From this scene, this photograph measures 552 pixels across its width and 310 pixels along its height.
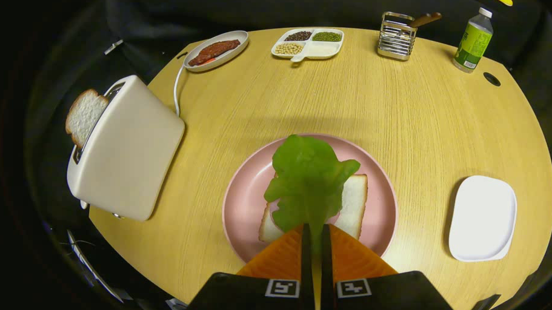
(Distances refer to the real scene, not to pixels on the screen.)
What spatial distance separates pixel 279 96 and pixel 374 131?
0.601ft

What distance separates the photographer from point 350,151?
8.98 inches

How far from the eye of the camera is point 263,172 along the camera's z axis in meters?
0.263

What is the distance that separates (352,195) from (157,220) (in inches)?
13.07

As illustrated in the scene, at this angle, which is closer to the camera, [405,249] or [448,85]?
[405,249]

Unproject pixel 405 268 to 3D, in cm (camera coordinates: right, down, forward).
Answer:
(14.6, 16.5, 16.6)

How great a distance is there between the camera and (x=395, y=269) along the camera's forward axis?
0.561 ft

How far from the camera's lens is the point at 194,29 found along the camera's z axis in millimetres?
605

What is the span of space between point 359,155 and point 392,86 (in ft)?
0.645

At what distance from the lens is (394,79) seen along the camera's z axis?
0.304m

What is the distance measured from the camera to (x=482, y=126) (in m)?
0.204

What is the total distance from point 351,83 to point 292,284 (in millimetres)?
359

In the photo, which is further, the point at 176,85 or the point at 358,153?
the point at 176,85

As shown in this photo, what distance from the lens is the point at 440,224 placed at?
0.573 feet

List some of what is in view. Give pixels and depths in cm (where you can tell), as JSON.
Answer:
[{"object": "white toaster", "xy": [129, 149]}, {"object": "green bottle", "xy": [473, 43]}, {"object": "pink plate", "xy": [241, 203], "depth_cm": 24.6}, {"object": "metal rack", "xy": [397, 36], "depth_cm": 27.8}, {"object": "round wooden table", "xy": [386, 100], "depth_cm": 28.6}, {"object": "leafy greens", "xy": [309, 179], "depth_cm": 16.6}]

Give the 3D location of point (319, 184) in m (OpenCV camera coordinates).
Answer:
(0.036, 0.029, 0.163)

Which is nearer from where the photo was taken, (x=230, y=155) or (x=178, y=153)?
(x=230, y=155)

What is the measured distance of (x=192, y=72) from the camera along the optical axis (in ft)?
1.644
